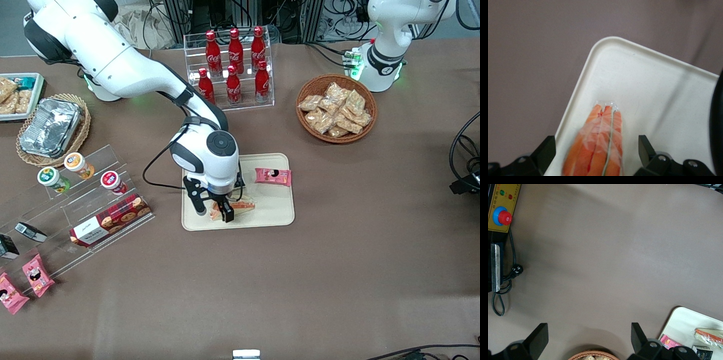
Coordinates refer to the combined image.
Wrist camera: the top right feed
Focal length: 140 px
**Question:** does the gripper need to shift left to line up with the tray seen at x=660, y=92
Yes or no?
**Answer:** No.

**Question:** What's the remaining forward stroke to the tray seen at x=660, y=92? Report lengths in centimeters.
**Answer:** About 5.3 cm.

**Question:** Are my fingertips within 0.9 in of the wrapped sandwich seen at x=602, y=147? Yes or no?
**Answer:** Yes.

